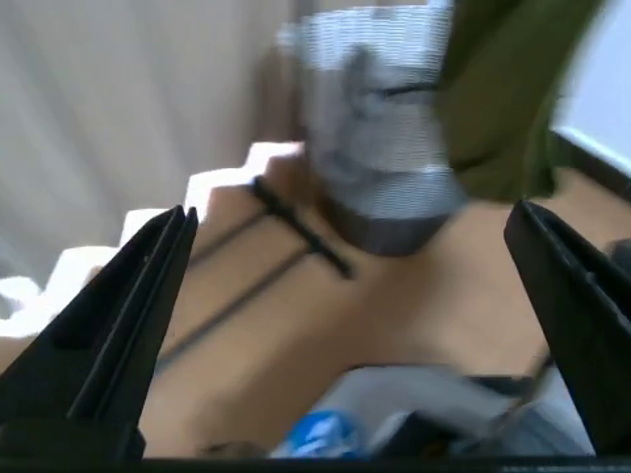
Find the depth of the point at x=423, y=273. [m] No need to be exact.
1.07 meters
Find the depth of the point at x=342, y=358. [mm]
949 millimeters
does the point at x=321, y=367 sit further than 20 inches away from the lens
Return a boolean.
true
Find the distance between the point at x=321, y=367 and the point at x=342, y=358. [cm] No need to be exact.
5 centimeters
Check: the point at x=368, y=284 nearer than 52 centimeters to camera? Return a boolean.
false
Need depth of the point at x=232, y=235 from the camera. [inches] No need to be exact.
44 inches
